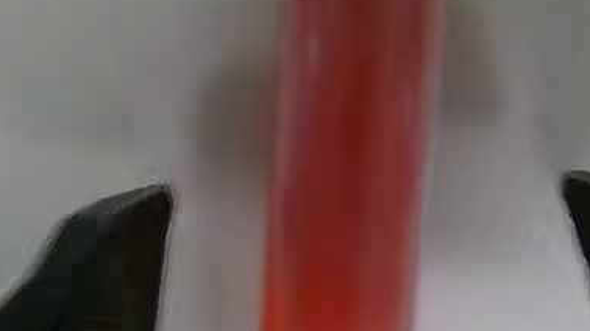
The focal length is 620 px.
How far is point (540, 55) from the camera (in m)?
0.112
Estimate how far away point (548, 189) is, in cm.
11.4
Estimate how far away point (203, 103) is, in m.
0.114
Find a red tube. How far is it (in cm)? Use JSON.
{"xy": [361, 10], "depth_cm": 8.7}
